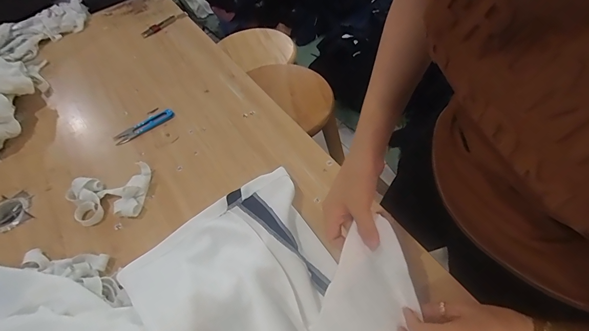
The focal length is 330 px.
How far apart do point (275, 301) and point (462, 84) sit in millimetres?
322

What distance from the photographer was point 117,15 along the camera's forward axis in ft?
2.99

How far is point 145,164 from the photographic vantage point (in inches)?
22.61

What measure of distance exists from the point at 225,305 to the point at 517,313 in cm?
31.6

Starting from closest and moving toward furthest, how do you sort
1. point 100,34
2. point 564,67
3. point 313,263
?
point 564,67, point 313,263, point 100,34

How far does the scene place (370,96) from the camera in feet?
1.27

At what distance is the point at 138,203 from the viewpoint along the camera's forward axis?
0.53 m

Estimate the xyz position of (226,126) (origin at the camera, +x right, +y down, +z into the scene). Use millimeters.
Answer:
(-130, -74, 632)

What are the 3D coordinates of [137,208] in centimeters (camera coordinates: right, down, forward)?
(-24.7, 6.8, 52.4)

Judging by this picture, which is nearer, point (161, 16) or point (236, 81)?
point (236, 81)

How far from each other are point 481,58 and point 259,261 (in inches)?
13.93

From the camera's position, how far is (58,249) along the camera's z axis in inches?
19.99

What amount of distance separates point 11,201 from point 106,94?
269mm

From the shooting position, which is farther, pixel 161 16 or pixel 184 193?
pixel 161 16

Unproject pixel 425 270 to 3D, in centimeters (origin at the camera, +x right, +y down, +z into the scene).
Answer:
(17.4, 14.0, 44.1)

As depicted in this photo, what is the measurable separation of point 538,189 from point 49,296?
515 millimetres

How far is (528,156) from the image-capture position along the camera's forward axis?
0.648ft

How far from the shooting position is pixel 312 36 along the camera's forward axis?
1.99 metres

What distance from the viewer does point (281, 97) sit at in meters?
0.80

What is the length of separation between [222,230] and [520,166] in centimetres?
39.0

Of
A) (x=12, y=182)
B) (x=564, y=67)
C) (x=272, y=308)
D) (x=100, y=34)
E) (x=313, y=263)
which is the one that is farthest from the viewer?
(x=100, y=34)

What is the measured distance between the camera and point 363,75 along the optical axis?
59.88 inches

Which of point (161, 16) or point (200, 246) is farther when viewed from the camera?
point (161, 16)
